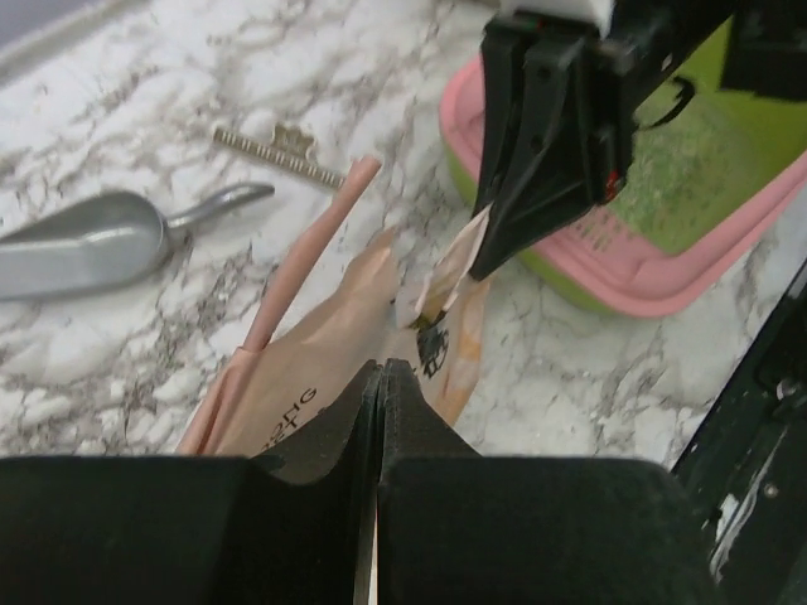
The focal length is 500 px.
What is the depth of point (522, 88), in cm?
24.2
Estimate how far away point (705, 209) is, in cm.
51.8
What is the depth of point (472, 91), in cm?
40.6
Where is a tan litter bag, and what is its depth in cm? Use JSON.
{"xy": [430, 328], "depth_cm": 24.7}
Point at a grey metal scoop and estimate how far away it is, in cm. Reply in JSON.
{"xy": [105, 242], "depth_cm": 43.4}
